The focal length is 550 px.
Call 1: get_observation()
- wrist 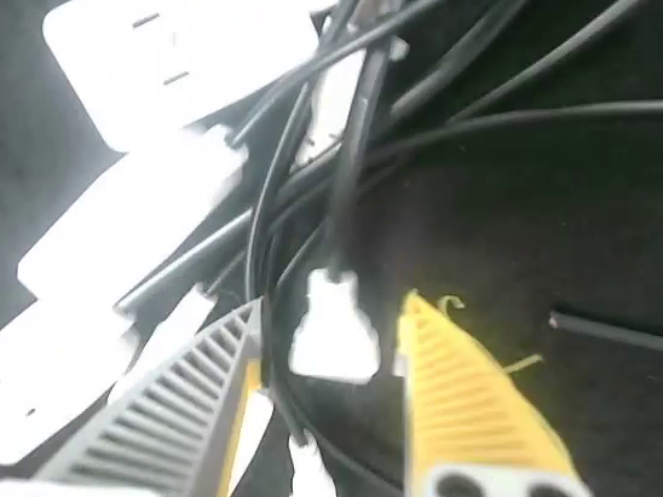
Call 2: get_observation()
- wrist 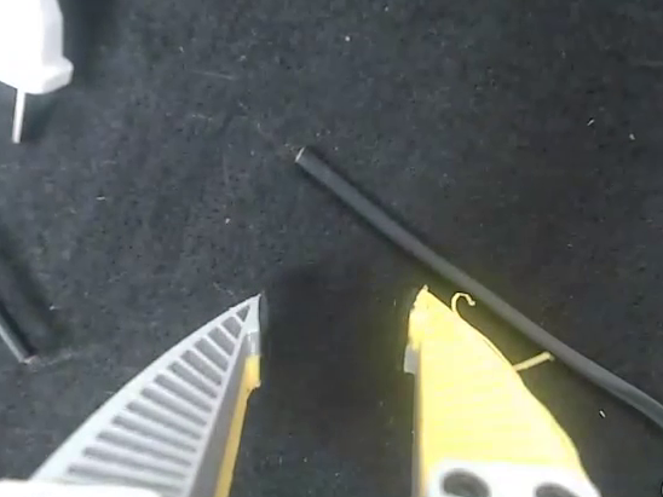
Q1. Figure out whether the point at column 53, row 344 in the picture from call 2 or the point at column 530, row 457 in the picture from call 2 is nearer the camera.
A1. I'd say the point at column 530, row 457 in the picture from call 2.

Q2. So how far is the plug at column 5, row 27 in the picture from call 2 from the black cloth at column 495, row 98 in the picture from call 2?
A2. 0.103 m or so.

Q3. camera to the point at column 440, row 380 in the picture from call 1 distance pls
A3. The point at column 440, row 380 in the picture from call 1 sits about 0.102 m away.

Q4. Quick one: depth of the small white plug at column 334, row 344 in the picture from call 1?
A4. It's about 0.138 m away.

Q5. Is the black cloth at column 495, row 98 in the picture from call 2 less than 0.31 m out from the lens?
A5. yes

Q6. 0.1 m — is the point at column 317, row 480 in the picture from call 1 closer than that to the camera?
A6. no

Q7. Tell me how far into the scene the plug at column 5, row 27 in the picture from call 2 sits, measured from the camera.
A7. That's 0.100 m.

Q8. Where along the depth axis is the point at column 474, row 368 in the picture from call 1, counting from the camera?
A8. Approximately 0.103 m.

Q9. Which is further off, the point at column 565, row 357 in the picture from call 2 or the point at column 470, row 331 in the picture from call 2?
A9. The point at column 565, row 357 in the picture from call 2 is the more distant one.

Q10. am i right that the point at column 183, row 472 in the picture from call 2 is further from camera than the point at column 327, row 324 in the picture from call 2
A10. no

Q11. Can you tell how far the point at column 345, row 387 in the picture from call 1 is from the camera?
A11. Its depth is about 0.169 m.

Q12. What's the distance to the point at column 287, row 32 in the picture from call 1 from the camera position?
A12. It's roughly 0.115 m from the lens.

